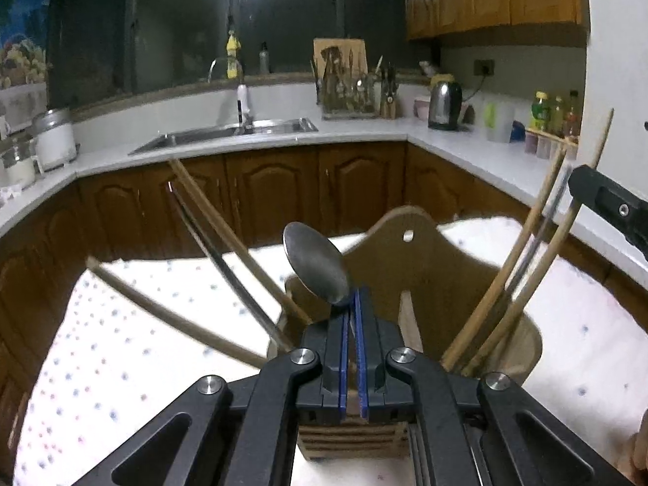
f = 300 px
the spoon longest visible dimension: 3.7 cm.
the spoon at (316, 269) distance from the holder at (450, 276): 10.5 cm.
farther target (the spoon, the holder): The holder.
